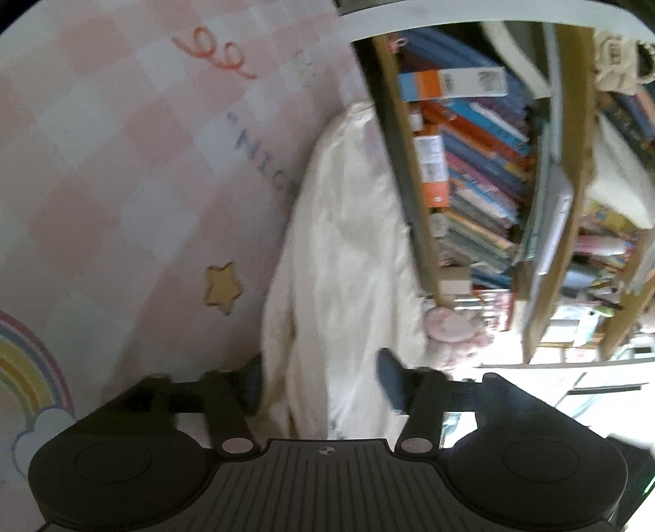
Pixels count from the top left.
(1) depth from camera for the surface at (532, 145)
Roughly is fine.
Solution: 40 cm
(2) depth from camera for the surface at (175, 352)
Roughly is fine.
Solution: 11 cm
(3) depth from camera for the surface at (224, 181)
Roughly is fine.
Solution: 13 cm
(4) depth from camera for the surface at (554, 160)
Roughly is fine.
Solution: 37 cm
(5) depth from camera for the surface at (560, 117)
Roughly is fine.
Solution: 35 cm
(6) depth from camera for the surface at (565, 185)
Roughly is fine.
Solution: 35 cm
